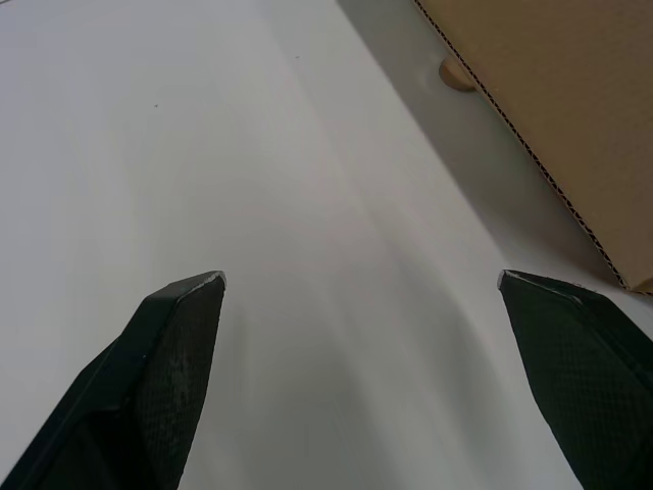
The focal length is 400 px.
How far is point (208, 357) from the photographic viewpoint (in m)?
0.089

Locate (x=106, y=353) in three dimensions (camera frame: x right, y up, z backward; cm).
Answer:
(-3.5, -1.7, -6.3)

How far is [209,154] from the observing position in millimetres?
161

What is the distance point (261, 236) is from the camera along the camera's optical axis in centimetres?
15.0

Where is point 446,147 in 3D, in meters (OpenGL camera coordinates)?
(0.047, 0.039, -0.161)

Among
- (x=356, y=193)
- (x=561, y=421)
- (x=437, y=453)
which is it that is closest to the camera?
(x=561, y=421)

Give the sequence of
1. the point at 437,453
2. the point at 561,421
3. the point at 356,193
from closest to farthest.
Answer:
the point at 561,421 → the point at 437,453 → the point at 356,193

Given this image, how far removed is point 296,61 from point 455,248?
0.110 m

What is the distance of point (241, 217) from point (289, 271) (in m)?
0.028

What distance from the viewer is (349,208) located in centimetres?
15.3

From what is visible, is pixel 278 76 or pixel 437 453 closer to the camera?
pixel 437 453

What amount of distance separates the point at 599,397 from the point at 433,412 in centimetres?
6.7

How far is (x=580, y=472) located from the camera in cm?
7.1

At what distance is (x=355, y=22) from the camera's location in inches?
7.42

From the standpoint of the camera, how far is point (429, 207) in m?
0.152

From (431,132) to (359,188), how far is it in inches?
1.55

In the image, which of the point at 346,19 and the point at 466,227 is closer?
the point at 466,227

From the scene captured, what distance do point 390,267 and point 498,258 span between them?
0.038m

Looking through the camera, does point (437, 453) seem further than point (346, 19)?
No

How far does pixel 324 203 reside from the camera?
15.4cm

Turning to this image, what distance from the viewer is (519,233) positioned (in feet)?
0.475

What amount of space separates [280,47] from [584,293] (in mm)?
165

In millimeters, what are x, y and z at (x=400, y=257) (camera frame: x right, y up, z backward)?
(25, -4, -145)
